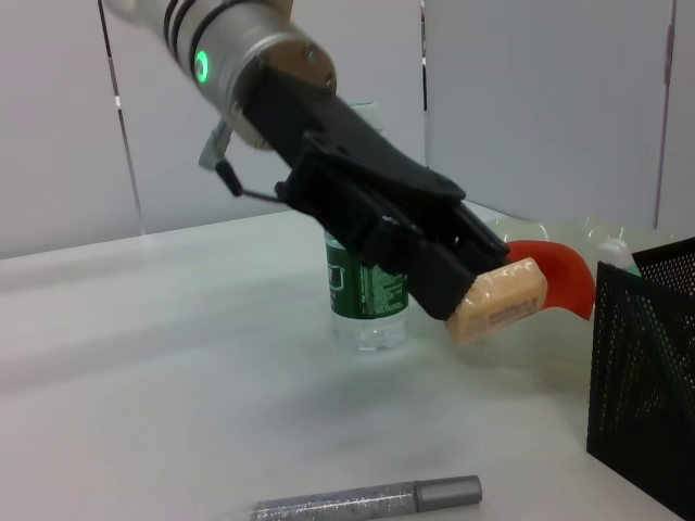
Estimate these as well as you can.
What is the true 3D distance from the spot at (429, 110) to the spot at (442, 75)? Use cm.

6.1cm

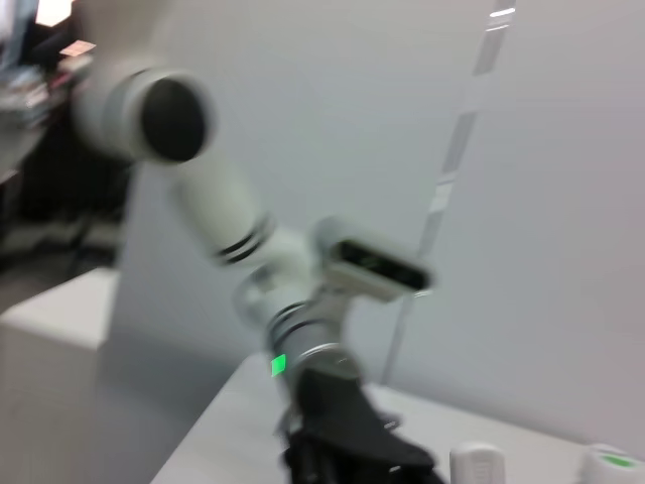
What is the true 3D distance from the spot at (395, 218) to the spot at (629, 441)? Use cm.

42.6cm

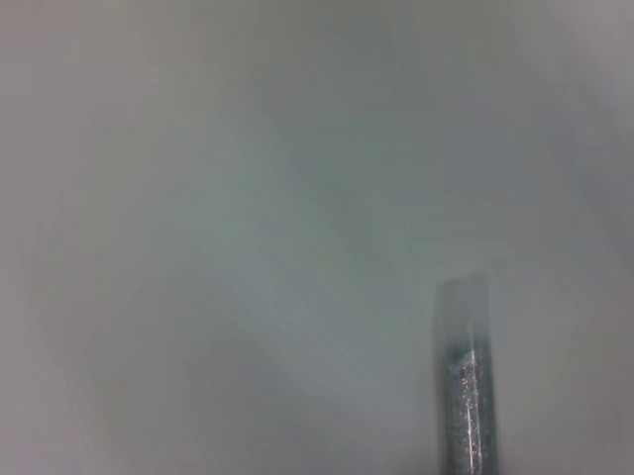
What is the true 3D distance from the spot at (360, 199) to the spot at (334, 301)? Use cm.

3.3cm

